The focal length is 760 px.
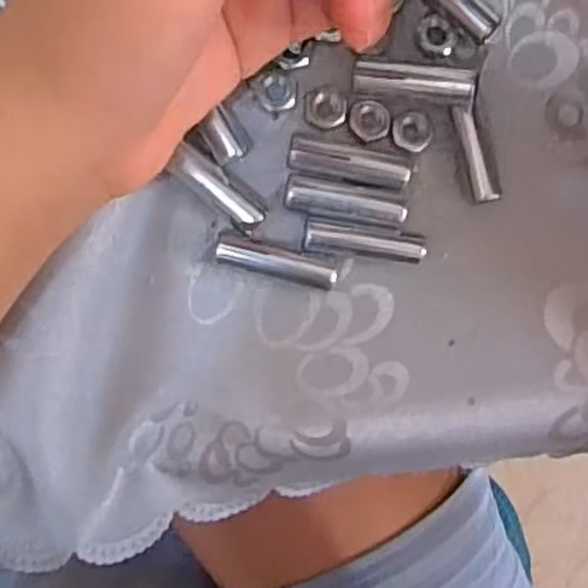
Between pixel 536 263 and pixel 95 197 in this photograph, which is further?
pixel 536 263

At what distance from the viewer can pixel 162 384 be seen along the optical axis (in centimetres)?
24.0

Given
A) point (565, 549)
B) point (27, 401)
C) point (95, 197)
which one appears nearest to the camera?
point (95, 197)

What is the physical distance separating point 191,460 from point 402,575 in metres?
0.156

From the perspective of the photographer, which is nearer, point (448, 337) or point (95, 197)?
point (95, 197)

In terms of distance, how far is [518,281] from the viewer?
0.839ft

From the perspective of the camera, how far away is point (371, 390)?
0.250 meters

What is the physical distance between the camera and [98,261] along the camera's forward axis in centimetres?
23.7

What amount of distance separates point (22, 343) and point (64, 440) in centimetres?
3.3

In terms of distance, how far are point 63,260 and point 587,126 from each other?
0.180m

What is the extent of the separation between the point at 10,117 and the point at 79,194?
28 millimetres

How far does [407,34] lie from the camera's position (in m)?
0.252

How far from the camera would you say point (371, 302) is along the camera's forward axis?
9.85 inches

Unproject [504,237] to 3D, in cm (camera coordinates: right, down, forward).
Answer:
(7.1, -1.9, 25.5)

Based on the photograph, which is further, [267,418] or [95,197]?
[267,418]

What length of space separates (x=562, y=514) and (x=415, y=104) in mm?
946

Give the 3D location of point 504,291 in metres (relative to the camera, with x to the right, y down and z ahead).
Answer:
(0.071, -0.001, 0.255)

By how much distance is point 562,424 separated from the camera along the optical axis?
0.259 m

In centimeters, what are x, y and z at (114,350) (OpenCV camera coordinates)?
(-5.6, 1.8, 23.7)

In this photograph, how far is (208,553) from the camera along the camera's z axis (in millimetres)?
382

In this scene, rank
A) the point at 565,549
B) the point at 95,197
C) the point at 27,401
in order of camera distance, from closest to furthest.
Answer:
the point at 95,197
the point at 27,401
the point at 565,549

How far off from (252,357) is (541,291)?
0.331ft

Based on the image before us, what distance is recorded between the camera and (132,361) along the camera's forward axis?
0.238 meters
